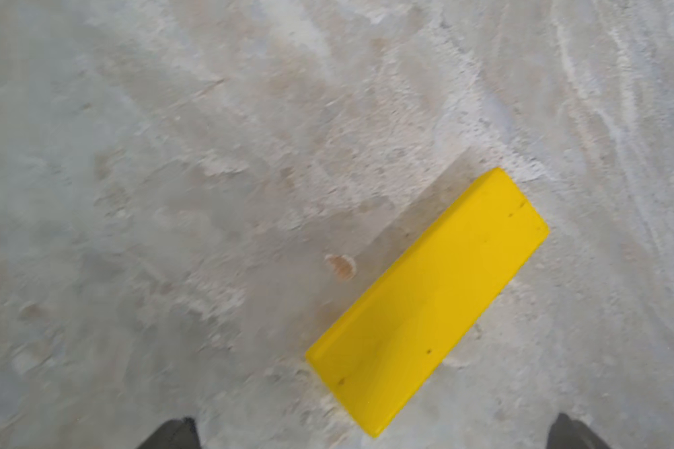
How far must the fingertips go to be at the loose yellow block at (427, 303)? approx. 0.057 metres
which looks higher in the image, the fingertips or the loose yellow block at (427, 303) the loose yellow block at (427, 303)
